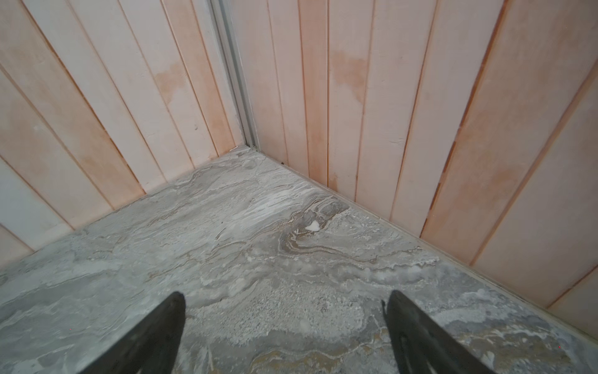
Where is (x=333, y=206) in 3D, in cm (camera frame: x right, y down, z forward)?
(7.5, 3.6, 33.5)

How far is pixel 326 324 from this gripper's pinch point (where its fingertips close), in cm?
15.3

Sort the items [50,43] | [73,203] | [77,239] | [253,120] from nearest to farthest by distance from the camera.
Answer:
1. [50,43]
2. [77,239]
3. [73,203]
4. [253,120]

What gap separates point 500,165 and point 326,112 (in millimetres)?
232

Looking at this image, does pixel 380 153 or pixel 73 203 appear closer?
pixel 380 153

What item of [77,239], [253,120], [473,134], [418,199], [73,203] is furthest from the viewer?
[253,120]

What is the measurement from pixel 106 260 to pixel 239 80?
16.31 inches

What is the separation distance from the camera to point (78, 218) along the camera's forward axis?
0.414 m

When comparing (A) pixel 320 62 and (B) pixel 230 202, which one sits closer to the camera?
(A) pixel 320 62

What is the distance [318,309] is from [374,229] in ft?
0.423

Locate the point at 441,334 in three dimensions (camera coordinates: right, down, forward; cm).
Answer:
(4.9, 4.5, 6.6)

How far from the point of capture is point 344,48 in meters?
0.287

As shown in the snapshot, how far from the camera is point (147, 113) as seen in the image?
0.429 m

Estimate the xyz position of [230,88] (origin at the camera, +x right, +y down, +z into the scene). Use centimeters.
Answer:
(-13.6, -21.7, 51.3)

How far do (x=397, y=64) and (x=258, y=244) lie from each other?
0.282 m

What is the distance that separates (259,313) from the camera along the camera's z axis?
23.2 centimetres

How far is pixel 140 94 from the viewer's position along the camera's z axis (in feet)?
1.352

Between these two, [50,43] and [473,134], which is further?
[50,43]

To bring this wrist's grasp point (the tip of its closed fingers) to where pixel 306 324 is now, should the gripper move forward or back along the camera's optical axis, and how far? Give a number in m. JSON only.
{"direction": "forward", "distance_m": 0.122}

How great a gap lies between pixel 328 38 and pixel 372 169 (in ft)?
0.639

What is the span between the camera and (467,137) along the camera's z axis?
8.93 inches

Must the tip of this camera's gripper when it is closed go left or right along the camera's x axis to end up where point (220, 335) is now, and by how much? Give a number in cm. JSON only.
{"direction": "left", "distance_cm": 6.9}

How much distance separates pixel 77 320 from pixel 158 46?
431 mm

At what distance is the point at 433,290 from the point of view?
22.2cm

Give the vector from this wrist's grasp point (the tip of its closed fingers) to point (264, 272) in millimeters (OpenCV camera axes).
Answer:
(-27, 58, 174)

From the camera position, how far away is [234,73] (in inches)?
18.99

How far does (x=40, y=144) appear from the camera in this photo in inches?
13.80
